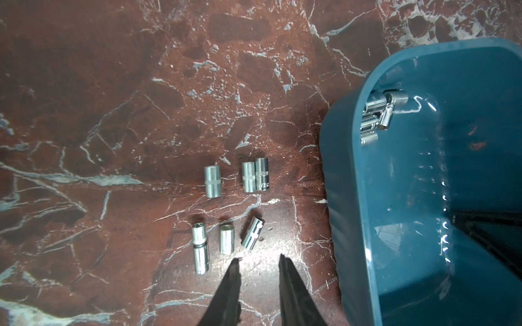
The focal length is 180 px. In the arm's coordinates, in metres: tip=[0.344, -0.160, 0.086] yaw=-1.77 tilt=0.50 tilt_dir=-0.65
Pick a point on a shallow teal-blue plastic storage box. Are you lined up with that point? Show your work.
Shallow teal-blue plastic storage box: pixel (443, 163)
Where the gripper would land: (243, 221)
Offset right in the image ≈ 0.214 m
Offset up in the image ≈ 0.045 m
Image right, in the arm's axes = (cos(yaw), sin(yaw)) = (cos(-1.77), sin(-1.77)) = (-0.198, -0.980)
Image up, in the arm's axes = (-sin(yaw), cos(yaw)) = (0.980, -0.198)
Move = offset right · image right + offset up · image up = 0.214 · (-0.198, -0.980) + 0.045 · (0.980, -0.198) = (0.002, -0.219) m
Target = tip + move = (0.344, -0.160) + (0.002, -0.219) = (0.346, -0.379) m
Distance to move = √(0.002² + (-0.219)²) = 0.219 m
Lined up (within 0.02 m)? 0.219 ≥ 0.02, so no
